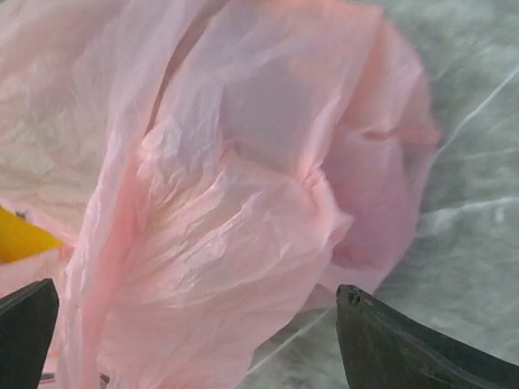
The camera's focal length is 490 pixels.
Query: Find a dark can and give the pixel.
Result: Can't see any dark can.
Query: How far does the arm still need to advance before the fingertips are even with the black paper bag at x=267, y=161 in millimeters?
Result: Black paper bag not found.
